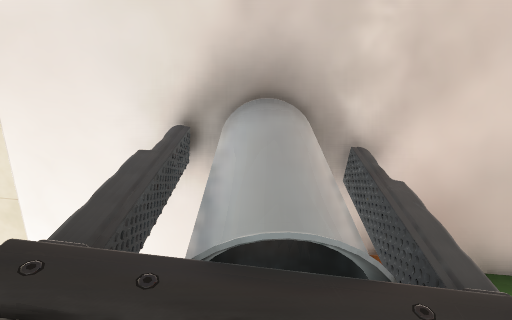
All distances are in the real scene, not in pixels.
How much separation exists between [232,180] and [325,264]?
5.6cm

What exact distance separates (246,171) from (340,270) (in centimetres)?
5.2

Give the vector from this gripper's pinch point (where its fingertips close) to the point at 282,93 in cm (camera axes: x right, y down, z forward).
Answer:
(0.8, -3.6, -0.9)

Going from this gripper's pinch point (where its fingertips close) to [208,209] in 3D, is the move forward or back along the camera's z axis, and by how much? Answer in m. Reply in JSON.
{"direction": "back", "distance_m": 0.100}

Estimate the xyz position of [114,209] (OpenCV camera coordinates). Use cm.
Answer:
(-4.7, 1.6, 11.1)

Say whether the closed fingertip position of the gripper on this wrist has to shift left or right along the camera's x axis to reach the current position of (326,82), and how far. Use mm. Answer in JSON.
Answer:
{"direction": "right", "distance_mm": 34}

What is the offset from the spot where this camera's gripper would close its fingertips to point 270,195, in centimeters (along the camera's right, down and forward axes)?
(-0.4, 1.4, -11.0)

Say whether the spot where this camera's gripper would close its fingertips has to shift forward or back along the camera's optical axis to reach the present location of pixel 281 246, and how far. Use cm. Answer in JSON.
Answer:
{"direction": "back", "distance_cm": 4.6}

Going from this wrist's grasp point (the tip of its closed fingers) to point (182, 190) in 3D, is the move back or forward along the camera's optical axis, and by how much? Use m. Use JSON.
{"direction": "forward", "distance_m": 0.020}

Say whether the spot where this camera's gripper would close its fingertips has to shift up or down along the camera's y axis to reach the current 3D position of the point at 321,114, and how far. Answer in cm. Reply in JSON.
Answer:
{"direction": "up", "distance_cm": 2.4}

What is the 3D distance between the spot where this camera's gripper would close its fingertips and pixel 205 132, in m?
0.042

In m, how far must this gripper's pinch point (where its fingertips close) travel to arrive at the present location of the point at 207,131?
0.041

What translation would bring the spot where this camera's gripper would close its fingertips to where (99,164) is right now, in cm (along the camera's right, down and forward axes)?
(-11.0, 0.6, 1.2)

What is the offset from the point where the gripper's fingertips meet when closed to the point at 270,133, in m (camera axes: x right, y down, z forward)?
(-0.002, -0.008, -0.064)

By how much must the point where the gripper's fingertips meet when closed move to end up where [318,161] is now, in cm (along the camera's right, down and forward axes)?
(1.7, 0.4, -7.5)

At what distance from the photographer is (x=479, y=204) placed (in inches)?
9.17

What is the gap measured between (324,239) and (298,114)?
0.389 ft

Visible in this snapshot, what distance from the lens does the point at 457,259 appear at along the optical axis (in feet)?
0.354

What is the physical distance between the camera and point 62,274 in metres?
0.069

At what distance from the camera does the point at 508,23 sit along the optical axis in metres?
0.183
